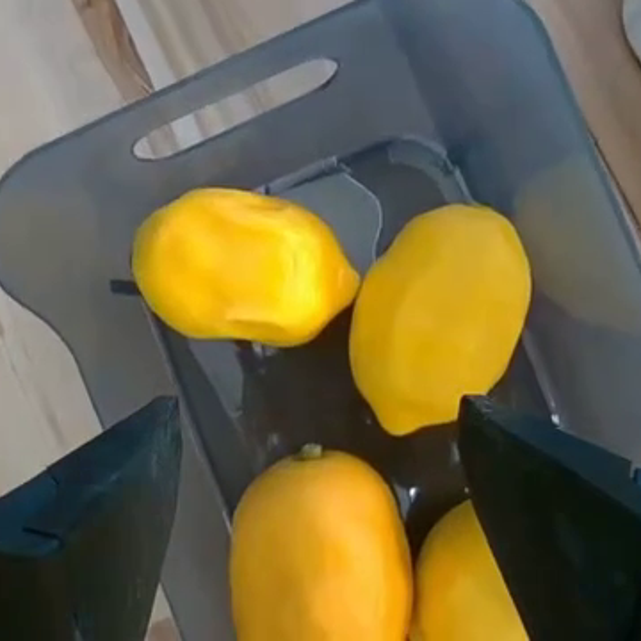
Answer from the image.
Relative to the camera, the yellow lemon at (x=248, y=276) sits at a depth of 16.1 cm.
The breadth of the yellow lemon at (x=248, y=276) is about 4.2 cm.
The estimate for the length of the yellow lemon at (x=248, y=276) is 6.8 cm.
